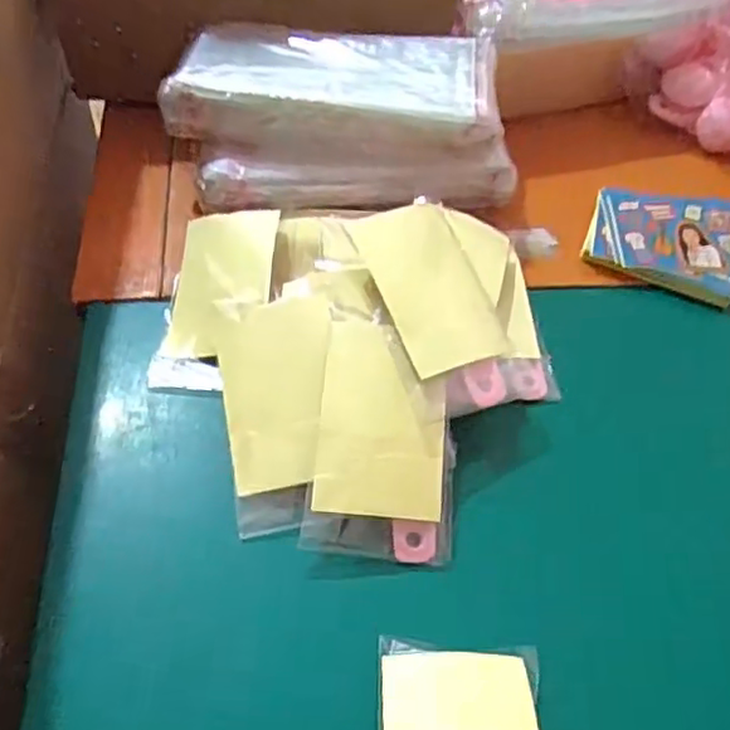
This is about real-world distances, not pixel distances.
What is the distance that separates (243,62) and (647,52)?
11.23 inches

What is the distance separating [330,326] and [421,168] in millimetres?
129

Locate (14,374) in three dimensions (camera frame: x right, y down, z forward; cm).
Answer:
(-19.6, 0.5, 40.1)

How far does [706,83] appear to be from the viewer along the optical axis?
505 mm

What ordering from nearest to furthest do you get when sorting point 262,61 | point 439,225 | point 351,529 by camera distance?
point 351,529 → point 439,225 → point 262,61

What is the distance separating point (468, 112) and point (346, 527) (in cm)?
23.8

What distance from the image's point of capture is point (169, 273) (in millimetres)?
420

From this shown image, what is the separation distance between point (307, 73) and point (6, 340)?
229 mm

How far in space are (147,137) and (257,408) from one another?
23.1 cm

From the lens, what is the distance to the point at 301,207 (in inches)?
16.43

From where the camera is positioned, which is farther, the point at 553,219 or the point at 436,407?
the point at 553,219

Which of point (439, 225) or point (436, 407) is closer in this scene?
point (436, 407)

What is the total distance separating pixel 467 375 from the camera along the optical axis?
353 millimetres

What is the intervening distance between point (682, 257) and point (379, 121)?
0.20 metres

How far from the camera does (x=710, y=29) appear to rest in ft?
1.61

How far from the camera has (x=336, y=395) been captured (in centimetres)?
34.3

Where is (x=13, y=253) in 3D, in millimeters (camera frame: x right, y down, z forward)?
(-194, -62, 397)

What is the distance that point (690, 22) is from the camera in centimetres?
49.3

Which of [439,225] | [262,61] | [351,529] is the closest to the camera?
[351,529]

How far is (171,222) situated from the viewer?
1.459ft

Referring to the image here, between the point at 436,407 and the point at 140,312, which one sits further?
the point at 140,312

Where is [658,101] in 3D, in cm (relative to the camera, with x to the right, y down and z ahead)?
(21.3, -19.1, 52.1)

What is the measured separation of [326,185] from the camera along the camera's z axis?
419 millimetres
